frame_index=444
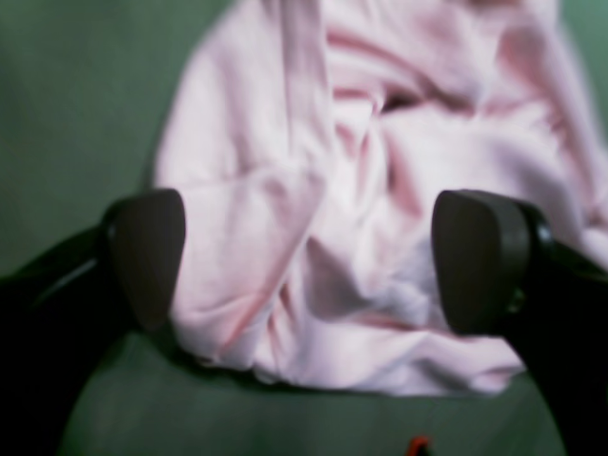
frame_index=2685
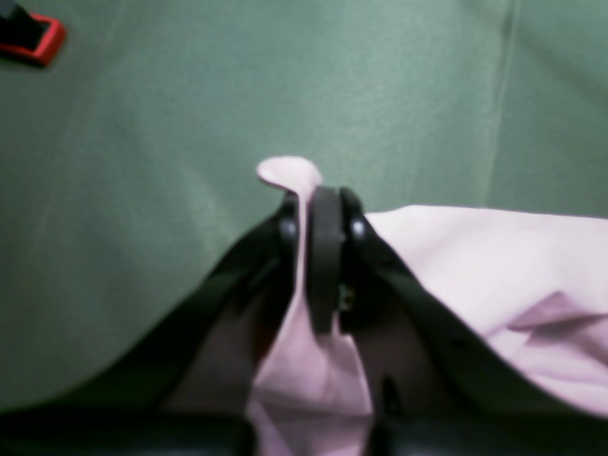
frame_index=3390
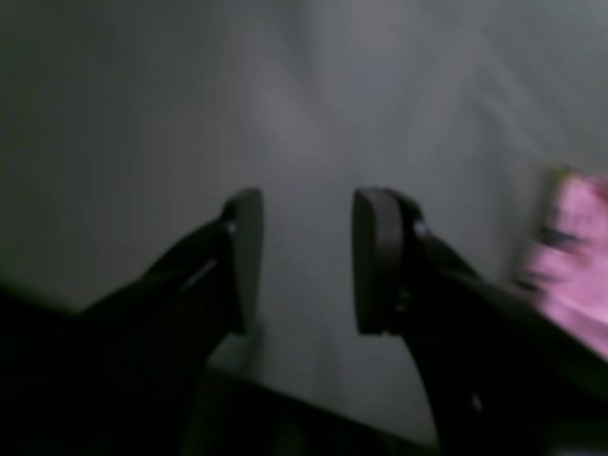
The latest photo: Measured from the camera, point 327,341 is 190 mm away.
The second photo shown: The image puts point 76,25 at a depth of 223 mm.
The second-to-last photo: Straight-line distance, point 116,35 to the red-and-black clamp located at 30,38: 47 mm.
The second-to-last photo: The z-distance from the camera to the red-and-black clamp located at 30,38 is 204 mm.
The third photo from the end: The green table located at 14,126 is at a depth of 139 mm.
